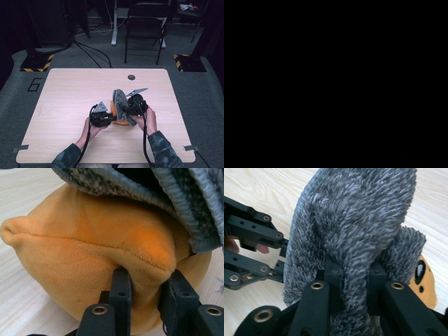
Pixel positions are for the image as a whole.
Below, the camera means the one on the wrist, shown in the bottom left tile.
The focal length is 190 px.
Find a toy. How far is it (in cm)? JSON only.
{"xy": [88, 250], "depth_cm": 9.5}
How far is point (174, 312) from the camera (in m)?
0.076
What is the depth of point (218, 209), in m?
0.072
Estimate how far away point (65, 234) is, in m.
0.098
